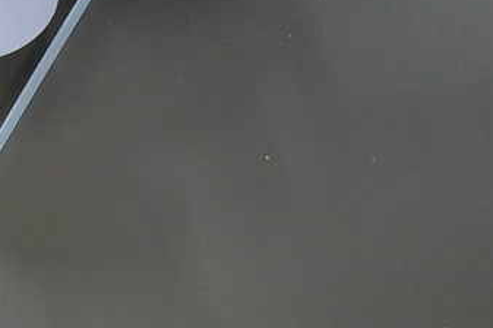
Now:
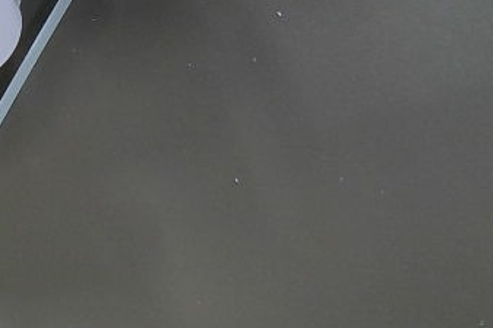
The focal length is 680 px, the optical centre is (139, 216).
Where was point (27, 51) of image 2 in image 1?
[62, 22]
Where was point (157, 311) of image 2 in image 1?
[182, 284]
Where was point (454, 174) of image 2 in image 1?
[489, 159]
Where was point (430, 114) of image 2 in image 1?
[468, 97]
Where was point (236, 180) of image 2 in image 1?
[266, 158]
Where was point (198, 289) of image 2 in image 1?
[224, 264]
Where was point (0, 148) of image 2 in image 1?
[33, 118]
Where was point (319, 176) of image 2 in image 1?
[351, 156]
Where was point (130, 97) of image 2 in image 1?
[164, 71]
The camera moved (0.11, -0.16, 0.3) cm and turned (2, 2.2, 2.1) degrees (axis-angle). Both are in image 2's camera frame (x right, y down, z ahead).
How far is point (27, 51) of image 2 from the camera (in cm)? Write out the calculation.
Same point in image 1: (62, 22)
Lens distortion: small
With the camera's turn undone = (62, 22) rotated by (-2, -2.2, -2.1) degrees = (30, 50)
Parallax in x = 30 - 27 = 3 px, too small to triangulate
Estimated depth ≈ 41.6 cm
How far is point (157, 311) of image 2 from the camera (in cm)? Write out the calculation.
Same point in image 1: (182, 284)
Lens distortion: small
With the camera's turn undone = (182, 284) rotated by (-2, -2.2, -2.1) degrees = (159, 307)
Parallax in y = 307 - 311 = -4 px, too small to triangulate
Estimated depth ≈ 37.6 cm
